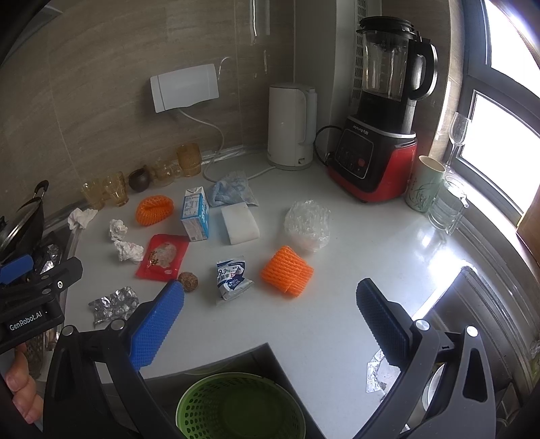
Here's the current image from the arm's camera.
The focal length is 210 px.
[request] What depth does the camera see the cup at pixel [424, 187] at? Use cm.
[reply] Close to 41.7 centimeters.
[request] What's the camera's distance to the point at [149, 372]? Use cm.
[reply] Around 21.2 centimeters.
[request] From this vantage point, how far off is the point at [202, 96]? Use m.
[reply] Roughly 0.476 meters from the viewpoint.
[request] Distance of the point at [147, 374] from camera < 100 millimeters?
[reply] No.
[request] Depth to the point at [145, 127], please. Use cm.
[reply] 49.4 centimeters or so.
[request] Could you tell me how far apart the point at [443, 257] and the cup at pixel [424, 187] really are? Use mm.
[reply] 182 millimeters or so.
